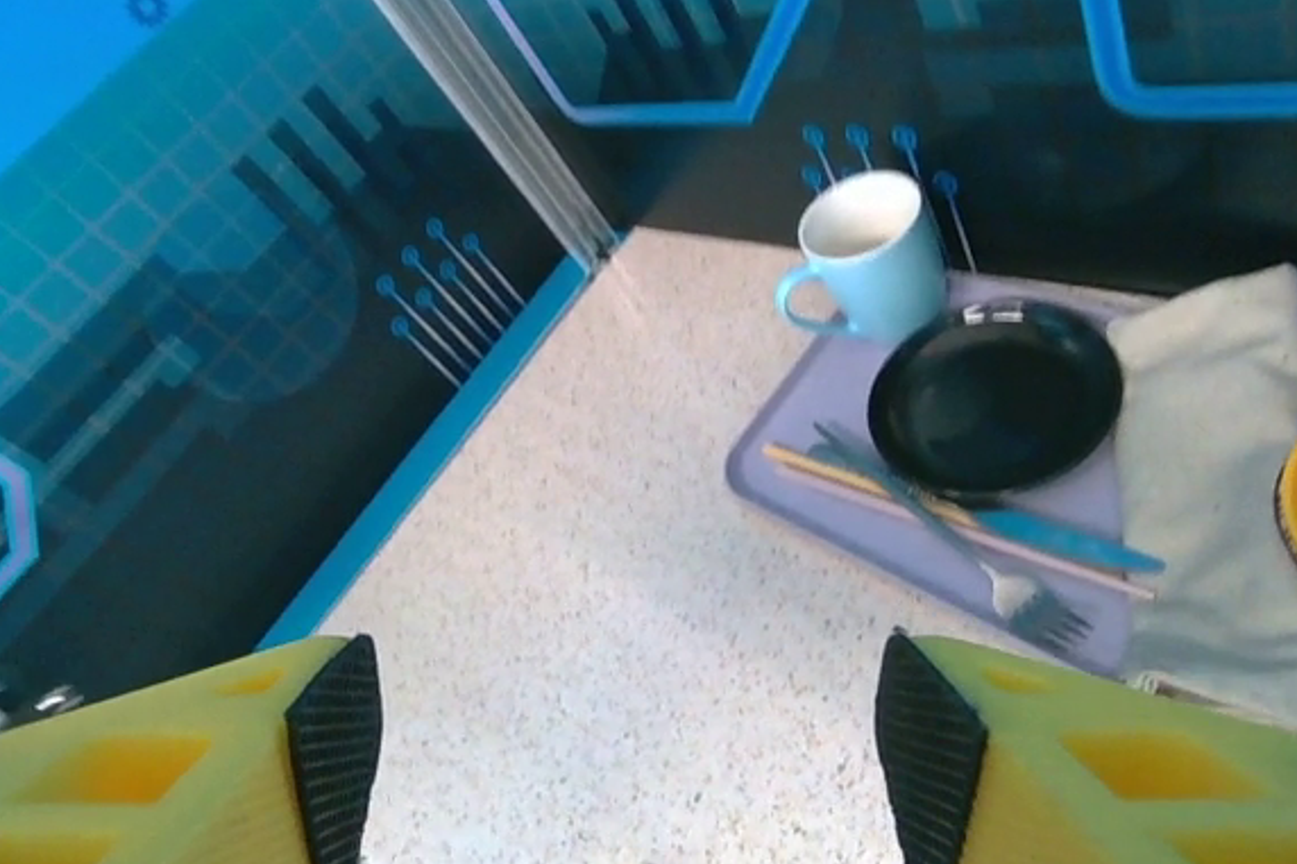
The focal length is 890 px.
Would someone who claims the mug lies left of the image centre be mistaken?
Answer: Yes
Would the plate @ (996, 393) have to move leftward in the picture to reach its centre?
Answer: Yes
